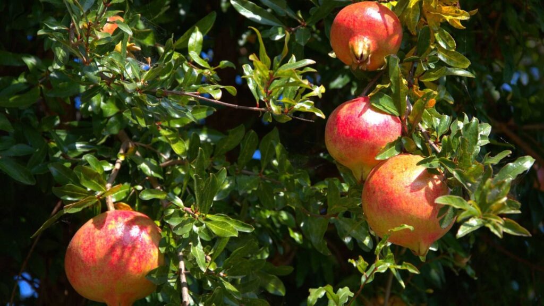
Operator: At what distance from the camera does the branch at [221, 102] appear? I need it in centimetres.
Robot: That's 107.9 cm.
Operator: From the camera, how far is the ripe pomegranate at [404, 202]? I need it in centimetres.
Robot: Roughly 96.6 cm.
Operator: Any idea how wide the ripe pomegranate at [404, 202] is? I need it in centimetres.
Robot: About 9.0 cm, judging by the image.
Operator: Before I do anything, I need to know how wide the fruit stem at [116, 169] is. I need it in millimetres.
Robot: My estimate is 8 mm.
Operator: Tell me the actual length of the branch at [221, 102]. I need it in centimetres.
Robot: Roughly 17.0 cm at its longest.
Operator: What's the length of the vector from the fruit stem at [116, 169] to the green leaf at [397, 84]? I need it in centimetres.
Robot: Roughly 35.9 cm.
